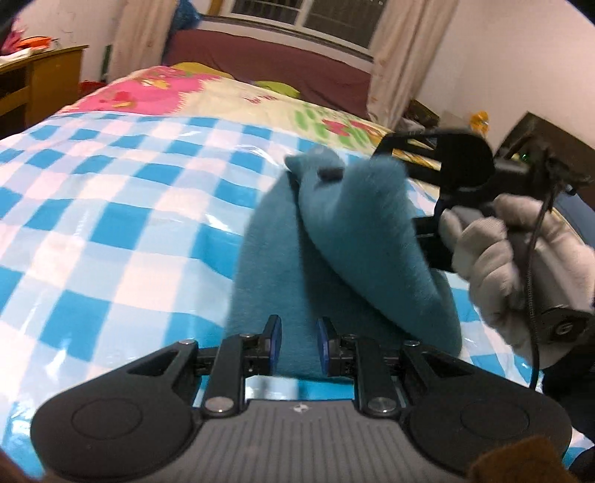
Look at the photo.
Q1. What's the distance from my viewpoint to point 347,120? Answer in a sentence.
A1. Along the camera's viewing axis, point 347,120 is 99.8 centimetres out.

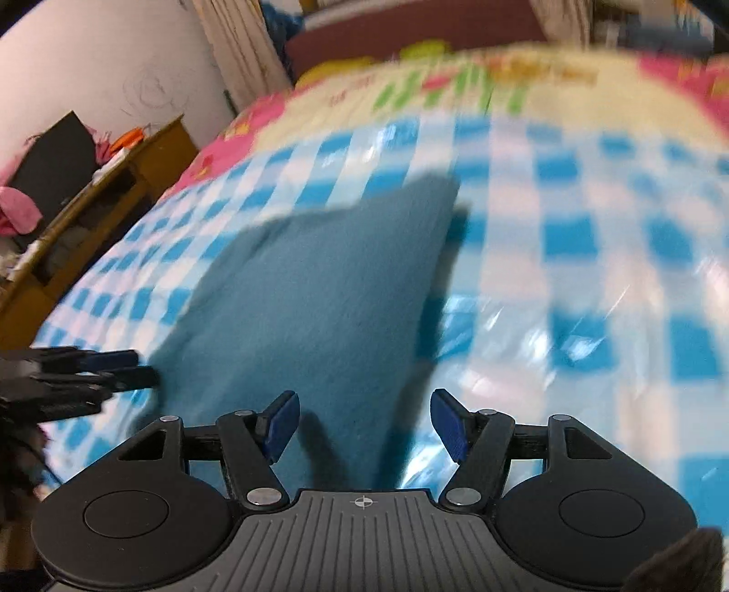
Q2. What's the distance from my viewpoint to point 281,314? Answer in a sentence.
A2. Along the camera's viewing axis, point 281,314 is 24.5 centimetres out.

